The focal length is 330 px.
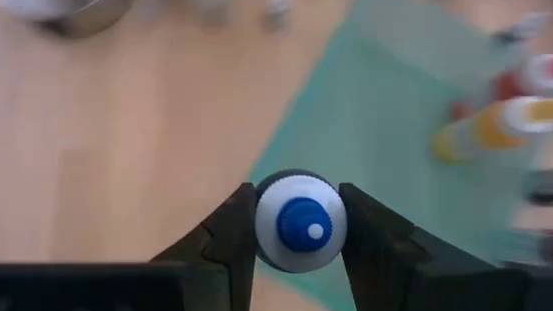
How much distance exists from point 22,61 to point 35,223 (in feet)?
0.52

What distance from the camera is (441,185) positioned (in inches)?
12.35

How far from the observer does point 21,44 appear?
1.024 feet

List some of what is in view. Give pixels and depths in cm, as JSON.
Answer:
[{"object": "blue-capped bottle", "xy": [300, 223], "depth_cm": 8.6}]

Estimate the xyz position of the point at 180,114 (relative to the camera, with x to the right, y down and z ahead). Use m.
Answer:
(-0.091, -0.039, 0.309)

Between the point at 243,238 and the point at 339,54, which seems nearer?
the point at 243,238

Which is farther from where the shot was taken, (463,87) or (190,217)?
(463,87)

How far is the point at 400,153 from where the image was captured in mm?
318

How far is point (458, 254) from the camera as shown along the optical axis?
0.219 feet

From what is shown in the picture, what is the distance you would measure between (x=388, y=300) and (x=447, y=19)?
0.38m

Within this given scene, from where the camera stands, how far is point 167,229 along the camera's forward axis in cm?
28.3

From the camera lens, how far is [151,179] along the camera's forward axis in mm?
292

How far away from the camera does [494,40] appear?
0.36 metres

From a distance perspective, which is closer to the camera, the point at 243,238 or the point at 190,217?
the point at 243,238

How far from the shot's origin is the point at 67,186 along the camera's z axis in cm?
28.4

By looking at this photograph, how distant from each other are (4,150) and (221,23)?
0.24 m

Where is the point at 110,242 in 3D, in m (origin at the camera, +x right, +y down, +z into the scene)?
(-0.143, 0.075, 0.277)

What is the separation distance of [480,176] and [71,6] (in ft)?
1.36
